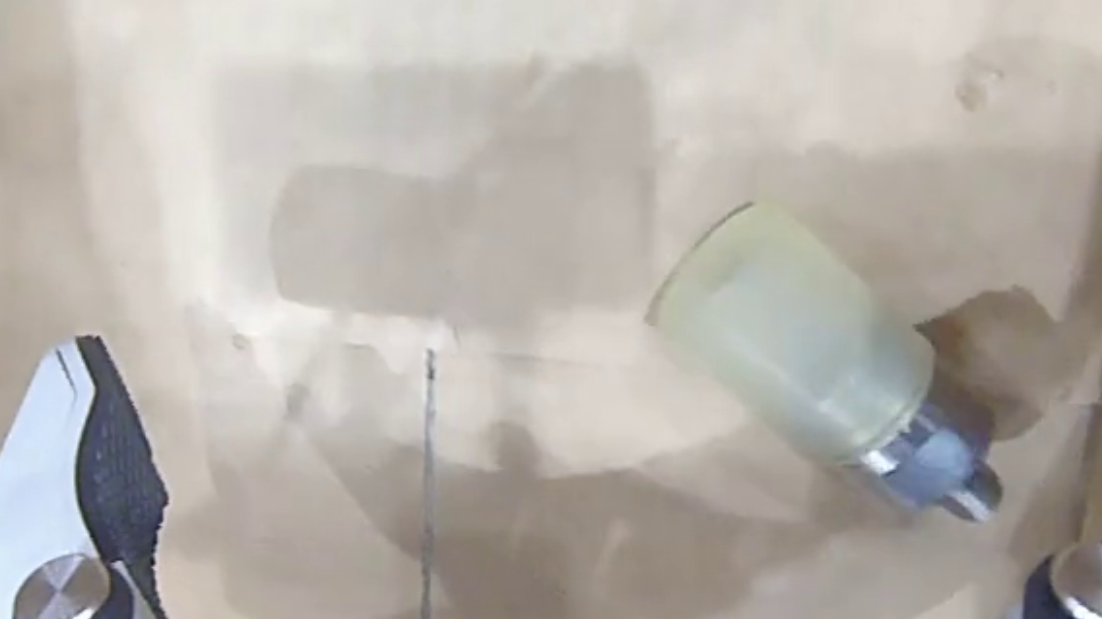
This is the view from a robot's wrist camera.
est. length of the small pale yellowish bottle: 6 cm
